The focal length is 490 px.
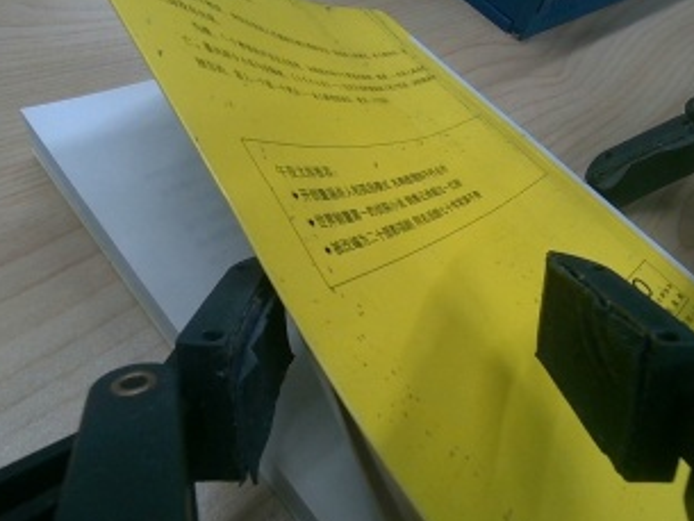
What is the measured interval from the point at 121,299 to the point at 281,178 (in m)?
0.062

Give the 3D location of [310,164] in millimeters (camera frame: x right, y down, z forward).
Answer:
(-10, -26, 134)

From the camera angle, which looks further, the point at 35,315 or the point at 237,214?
the point at 35,315

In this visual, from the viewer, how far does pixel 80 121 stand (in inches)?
6.38

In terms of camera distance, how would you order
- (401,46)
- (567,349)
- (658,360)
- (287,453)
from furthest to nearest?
(401,46), (287,453), (567,349), (658,360)

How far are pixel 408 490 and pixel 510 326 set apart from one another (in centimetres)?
4.9

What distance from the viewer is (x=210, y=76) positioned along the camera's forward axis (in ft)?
0.378

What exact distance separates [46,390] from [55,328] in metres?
0.016

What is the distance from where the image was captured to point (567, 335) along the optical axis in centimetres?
8.8

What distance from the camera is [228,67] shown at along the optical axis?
13.4 cm

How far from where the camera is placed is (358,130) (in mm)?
157

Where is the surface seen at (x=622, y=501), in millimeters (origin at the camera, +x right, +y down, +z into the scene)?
(53, 46, 92)

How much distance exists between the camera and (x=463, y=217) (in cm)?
15.5

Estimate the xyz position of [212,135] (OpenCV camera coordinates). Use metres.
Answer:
(-0.027, -0.025, 0.099)

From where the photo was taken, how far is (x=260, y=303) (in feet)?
0.274

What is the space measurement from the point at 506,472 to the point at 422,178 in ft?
0.316

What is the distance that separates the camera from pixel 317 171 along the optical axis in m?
0.134

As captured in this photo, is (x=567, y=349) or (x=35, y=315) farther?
(x=35, y=315)

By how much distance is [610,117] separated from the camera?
0.234 m

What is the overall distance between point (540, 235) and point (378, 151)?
62 millimetres

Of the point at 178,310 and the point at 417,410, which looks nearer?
the point at 417,410

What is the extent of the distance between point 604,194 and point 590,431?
13.8cm

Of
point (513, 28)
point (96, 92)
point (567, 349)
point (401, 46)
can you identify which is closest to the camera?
point (567, 349)
